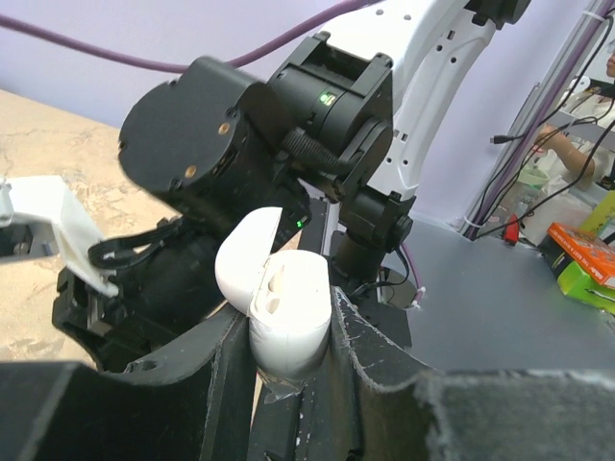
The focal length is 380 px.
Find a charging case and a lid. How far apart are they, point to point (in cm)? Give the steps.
Charging case: at (281, 288), depth ≈ 11.3 cm
Lid: at (242, 256), depth ≈ 11.8 cm
Offset in the image plane ≈ 1.6 cm
Depth offset = 11.8 - 11.3 = 0.5 cm
Total distance = sqrt(offset in the image plane^2 + depth offset^2) = sqrt(1.6^2 + 0.5^2) = 1.7 cm
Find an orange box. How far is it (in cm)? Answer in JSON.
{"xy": [588, 250], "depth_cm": 68.7}
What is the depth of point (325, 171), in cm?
20.7
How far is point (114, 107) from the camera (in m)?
0.74
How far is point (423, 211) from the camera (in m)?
0.78
